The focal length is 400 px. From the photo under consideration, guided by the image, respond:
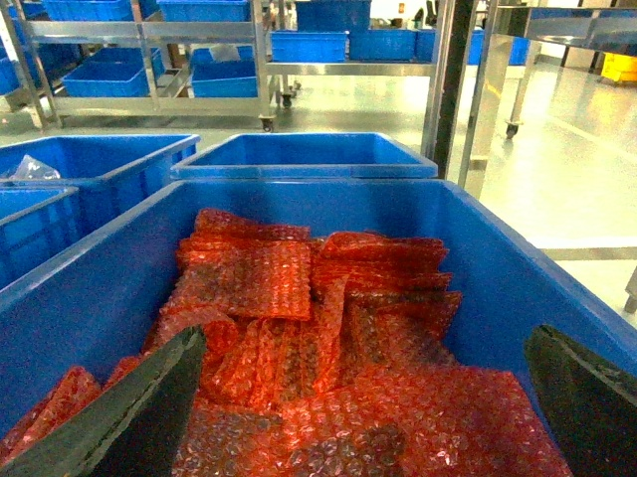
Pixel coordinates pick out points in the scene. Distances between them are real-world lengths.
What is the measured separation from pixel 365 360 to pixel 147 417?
26.8 cm

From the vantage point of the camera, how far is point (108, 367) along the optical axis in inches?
12.22

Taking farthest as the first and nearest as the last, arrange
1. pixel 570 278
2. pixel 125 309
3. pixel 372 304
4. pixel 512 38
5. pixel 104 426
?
pixel 512 38 > pixel 372 304 > pixel 125 309 > pixel 570 278 > pixel 104 426

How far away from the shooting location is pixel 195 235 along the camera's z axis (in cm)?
46.4

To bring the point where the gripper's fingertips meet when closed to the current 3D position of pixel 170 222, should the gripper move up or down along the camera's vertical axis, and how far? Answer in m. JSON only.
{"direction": "up", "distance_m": 0.050}

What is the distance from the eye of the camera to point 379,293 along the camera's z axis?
1.337 feet

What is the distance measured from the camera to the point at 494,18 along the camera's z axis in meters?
0.667

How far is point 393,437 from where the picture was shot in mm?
224

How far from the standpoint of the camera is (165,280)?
16.45 inches

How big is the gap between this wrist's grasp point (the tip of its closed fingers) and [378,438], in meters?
0.153

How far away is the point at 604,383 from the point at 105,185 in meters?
0.575

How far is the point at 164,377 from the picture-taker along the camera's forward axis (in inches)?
3.09

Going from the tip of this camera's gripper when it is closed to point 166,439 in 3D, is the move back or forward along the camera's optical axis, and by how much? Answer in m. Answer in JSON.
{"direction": "back", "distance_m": 0.020}

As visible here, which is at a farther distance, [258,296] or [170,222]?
[170,222]

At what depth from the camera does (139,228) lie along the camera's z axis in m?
0.374

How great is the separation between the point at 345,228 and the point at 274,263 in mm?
142

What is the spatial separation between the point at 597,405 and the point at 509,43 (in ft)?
2.502

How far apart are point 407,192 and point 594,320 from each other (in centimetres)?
32.2

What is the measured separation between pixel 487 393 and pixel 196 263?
0.312 meters

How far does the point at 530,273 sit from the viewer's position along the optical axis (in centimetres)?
27.7

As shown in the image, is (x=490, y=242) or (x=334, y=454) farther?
(x=490, y=242)

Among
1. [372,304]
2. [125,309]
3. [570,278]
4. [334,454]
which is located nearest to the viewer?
[334,454]

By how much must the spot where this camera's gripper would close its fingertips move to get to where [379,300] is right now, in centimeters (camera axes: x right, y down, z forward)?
(4.6, 3.2, 30.3)

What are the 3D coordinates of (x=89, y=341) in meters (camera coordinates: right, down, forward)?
(-0.171, 0.069, 0.288)

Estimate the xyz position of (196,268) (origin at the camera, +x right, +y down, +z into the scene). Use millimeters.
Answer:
(-137, 24, 425)

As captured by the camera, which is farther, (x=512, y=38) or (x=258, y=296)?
(x=512, y=38)

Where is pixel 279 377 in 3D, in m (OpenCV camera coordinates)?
(-0.034, 0.097, 0.297)
